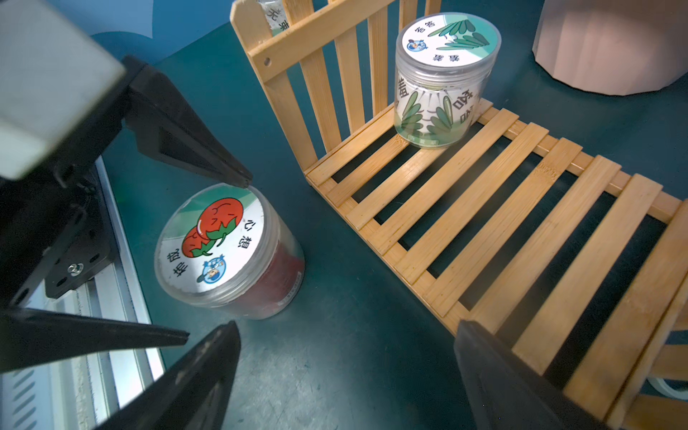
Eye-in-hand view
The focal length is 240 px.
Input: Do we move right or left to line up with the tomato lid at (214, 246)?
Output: left
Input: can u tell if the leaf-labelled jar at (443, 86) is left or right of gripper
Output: right
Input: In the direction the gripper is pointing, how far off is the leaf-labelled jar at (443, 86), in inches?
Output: 6.4 inches
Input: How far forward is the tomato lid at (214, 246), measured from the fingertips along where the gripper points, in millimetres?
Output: 68 millimetres
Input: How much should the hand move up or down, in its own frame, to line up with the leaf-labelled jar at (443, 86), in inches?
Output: 3.1 inches up
